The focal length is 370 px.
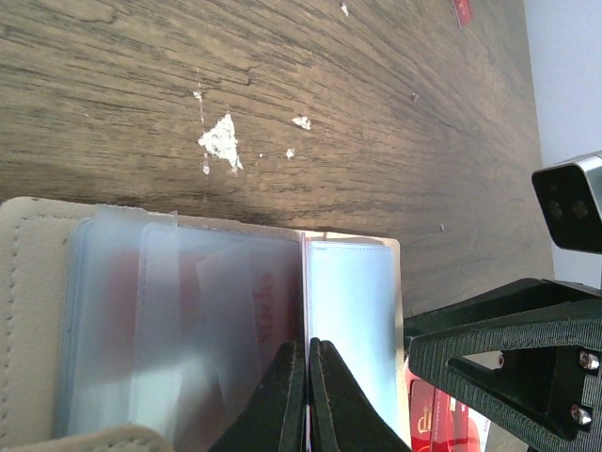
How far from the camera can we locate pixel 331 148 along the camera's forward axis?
160 millimetres

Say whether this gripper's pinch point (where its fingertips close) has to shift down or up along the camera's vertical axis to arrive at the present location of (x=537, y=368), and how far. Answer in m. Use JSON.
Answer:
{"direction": "down", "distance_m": 0.030}

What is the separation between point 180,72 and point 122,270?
60mm

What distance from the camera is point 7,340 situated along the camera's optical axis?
0.071m

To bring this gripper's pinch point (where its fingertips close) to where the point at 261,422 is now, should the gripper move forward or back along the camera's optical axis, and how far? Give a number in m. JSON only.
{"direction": "back", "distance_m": 0.038}

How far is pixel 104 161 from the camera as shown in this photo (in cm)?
8.9

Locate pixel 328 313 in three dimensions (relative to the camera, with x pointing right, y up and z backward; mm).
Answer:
(9, -32, -140)

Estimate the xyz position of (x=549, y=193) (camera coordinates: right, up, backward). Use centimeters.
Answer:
(12.0, 1.7, -17.8)

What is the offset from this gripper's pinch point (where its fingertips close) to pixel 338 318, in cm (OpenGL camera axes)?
(1.2, 0.0, -4.8)

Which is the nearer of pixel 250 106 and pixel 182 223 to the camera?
pixel 182 223

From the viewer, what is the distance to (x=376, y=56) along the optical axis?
0.199 m

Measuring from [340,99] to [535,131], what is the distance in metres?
0.519

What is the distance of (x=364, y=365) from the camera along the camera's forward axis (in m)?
0.153

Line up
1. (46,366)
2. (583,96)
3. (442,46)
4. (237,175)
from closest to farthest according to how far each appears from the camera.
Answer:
(46,366) < (237,175) < (442,46) < (583,96)

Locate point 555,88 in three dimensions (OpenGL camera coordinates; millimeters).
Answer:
(417, 235, -606)

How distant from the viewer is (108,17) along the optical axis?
3.66 inches

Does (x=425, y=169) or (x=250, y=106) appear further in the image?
(x=425, y=169)

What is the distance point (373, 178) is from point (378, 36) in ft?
0.275

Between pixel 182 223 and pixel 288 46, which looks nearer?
pixel 182 223

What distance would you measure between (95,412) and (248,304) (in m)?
0.045

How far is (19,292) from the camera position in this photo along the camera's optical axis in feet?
0.243

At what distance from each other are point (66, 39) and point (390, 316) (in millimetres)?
154

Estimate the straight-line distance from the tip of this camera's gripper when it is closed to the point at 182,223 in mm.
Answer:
49

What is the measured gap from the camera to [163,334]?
8.8 centimetres

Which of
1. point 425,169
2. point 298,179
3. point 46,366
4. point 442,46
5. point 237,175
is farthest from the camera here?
point 442,46

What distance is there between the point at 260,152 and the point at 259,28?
4.7cm

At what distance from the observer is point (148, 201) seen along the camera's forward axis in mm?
97
